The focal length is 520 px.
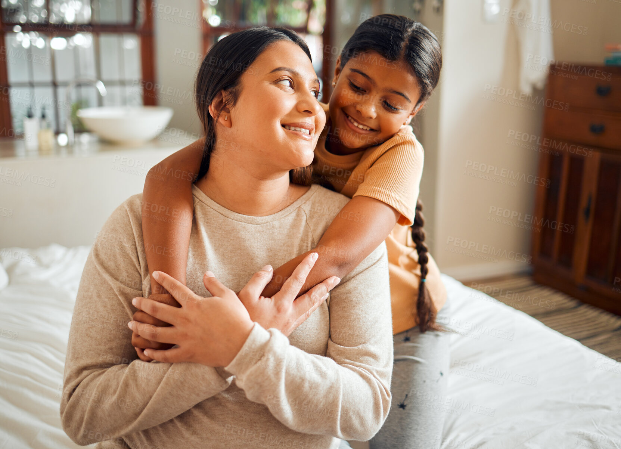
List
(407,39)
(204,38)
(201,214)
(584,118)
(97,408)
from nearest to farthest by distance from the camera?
(97,408) < (201,214) < (407,39) < (584,118) < (204,38)

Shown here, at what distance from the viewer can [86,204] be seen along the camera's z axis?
285 centimetres

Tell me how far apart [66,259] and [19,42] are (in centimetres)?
192

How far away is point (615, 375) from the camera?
1.42m

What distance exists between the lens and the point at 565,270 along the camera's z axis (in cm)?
316

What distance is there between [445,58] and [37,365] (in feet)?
8.55

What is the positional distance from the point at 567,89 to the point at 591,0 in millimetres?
754

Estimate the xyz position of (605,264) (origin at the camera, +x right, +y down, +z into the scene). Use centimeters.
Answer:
(163, 22, 290)

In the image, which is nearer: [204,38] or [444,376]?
[444,376]

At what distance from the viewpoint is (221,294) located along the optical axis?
89 centimetres

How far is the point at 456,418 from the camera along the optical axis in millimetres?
1331

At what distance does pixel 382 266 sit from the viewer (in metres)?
1.11

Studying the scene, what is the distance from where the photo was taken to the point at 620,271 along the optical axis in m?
2.79

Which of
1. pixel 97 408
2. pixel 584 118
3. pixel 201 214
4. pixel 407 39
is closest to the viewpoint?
pixel 97 408

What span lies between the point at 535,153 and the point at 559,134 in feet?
1.05

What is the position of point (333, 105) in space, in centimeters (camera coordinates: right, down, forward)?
(6, -31, 138)

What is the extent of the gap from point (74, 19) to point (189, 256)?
2.93 meters

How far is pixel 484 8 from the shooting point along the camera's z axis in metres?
3.07

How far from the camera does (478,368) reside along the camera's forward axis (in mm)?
1528

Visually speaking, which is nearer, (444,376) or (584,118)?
(444,376)

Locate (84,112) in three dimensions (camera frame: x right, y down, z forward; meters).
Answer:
(-1.37, -0.68, 3.19)

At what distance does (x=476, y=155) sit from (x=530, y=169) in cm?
43

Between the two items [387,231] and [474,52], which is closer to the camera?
[387,231]
